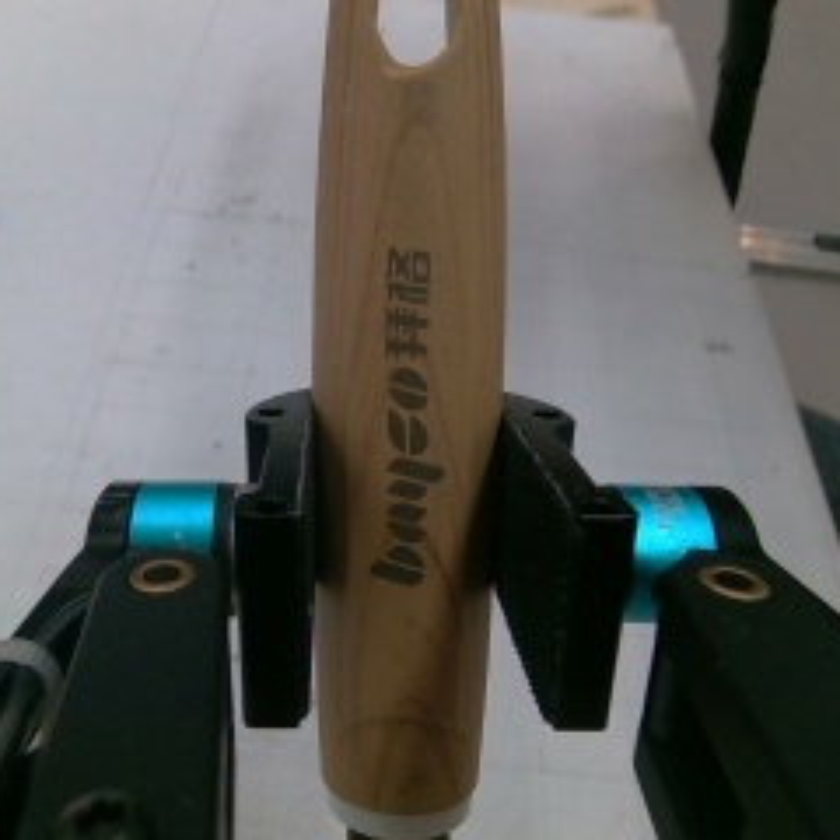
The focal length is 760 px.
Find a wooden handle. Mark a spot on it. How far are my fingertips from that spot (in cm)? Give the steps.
Where the fingertips would meet: at (393, 470), depth ≈ 11.4 cm
Wooden handle: at (407, 260), depth ≈ 8.3 cm
Ahead = object depth − fingertip depth = 8.3 − 11.4 = -3.1 cm
Right of the fingertips ≈ -0.1 cm
Down from the fingertips ≈ -2.5 cm
Straight-line distance = √(ahead² + right² + down²) = √((-3.1)² + (-0.1)² + (-2.5)²) = 4.0 cm
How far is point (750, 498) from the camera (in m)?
0.247
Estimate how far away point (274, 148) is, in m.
0.338
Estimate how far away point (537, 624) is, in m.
0.078
